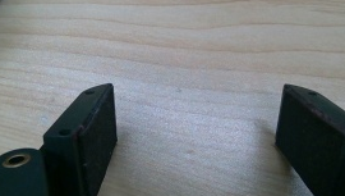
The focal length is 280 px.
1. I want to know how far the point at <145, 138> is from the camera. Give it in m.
0.106 m
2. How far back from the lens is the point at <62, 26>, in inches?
5.2 in
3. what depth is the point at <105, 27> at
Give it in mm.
132 mm
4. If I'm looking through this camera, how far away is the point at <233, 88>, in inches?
4.6 in
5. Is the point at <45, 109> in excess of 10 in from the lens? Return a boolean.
False
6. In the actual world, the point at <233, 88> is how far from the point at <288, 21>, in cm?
4.9 cm
